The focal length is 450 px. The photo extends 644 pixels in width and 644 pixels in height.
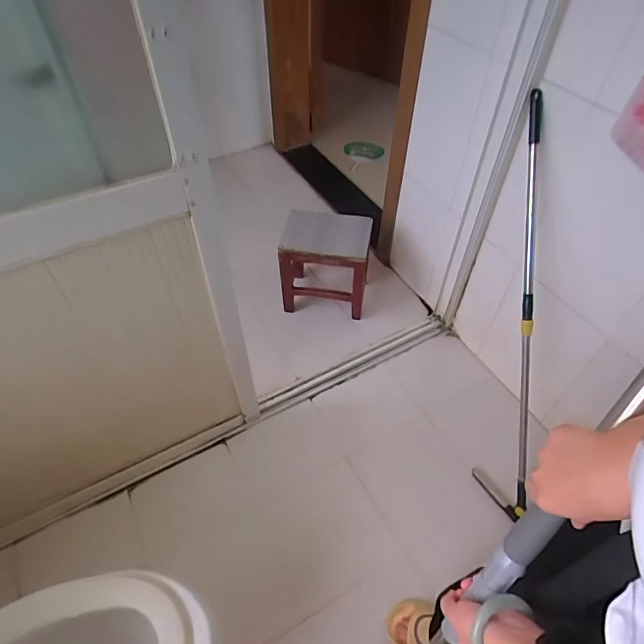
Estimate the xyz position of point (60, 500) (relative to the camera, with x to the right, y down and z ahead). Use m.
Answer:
(-0.708, 0.483, 1.215)

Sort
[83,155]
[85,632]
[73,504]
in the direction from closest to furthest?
1. [83,155]
2. [85,632]
3. [73,504]

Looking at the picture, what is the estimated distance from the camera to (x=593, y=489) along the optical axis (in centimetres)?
36.5

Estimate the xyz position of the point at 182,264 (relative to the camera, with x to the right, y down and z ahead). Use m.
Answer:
(-0.272, -0.111, 0.874)

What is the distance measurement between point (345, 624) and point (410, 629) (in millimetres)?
154

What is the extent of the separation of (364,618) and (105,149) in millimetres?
1156

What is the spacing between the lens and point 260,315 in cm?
161.2

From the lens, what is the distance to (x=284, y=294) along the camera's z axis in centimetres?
160.0

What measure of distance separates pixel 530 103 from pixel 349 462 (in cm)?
104.1

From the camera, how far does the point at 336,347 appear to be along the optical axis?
1.672 m

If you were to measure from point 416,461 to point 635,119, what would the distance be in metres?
1.010

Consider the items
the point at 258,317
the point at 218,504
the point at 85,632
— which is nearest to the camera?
the point at 85,632

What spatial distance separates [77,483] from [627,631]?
126.4cm

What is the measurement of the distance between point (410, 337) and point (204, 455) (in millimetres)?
822

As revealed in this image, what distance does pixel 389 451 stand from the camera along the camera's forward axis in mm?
1405

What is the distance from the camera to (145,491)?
132.5cm

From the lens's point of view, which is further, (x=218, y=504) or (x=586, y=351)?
(x=218, y=504)

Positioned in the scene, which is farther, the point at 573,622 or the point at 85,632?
the point at 85,632

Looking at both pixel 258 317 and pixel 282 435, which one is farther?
pixel 258 317

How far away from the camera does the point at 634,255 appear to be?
3.522 feet

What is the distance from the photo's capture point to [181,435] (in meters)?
1.311

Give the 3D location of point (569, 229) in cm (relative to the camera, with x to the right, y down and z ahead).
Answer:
(58.7, -22.0, 106.4)

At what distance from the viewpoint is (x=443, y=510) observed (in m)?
1.270
